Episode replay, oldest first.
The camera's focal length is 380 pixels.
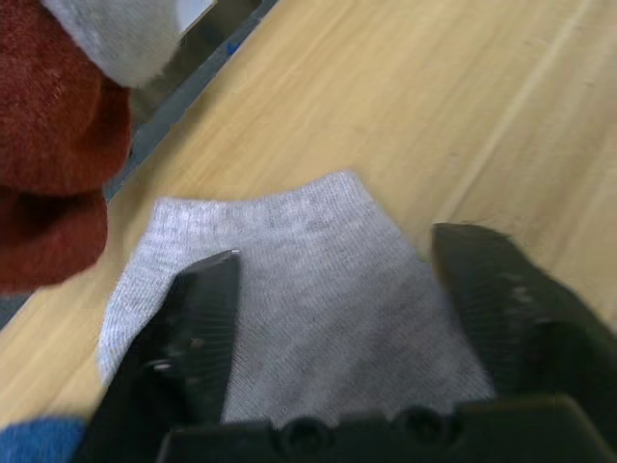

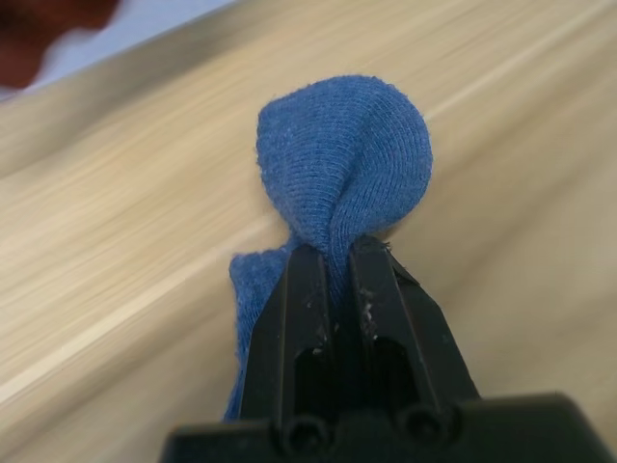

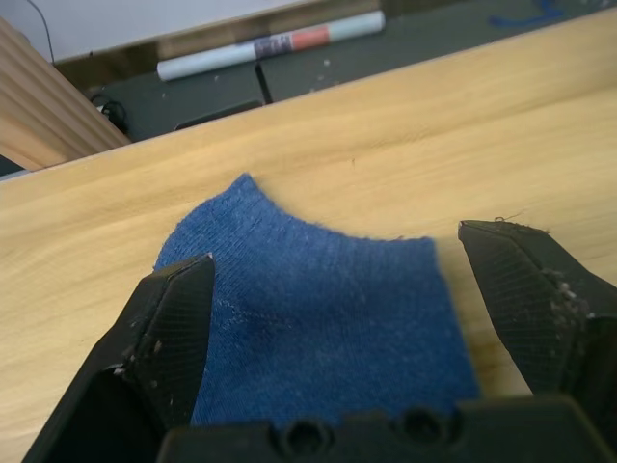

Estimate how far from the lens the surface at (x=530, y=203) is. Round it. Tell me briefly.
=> About 13 cm.
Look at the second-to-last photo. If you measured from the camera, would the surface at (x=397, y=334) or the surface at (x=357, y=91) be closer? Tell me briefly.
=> Should be the surface at (x=397, y=334).
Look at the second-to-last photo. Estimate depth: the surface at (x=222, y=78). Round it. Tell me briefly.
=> Around 16 cm.
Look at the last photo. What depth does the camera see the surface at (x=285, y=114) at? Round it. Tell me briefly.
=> Around 16 cm.
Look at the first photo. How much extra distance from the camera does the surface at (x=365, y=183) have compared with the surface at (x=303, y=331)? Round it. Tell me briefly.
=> Depth difference is 2 cm.
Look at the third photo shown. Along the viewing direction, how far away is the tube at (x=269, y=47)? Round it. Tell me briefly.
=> The tube at (x=269, y=47) sits about 95 cm away.
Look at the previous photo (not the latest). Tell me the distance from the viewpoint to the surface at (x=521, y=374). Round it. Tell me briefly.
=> Roughly 11 cm from the viewpoint.
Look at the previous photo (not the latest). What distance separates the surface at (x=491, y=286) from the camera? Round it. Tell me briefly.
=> It's about 12 cm away.
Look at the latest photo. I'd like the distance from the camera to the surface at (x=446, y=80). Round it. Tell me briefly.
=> It's roughly 16 cm from the lens.
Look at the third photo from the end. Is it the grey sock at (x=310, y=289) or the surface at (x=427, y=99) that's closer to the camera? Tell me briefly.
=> the grey sock at (x=310, y=289)
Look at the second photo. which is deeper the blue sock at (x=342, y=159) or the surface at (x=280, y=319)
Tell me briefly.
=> The blue sock at (x=342, y=159) is the more distant one.
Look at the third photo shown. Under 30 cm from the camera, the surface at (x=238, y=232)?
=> Yes
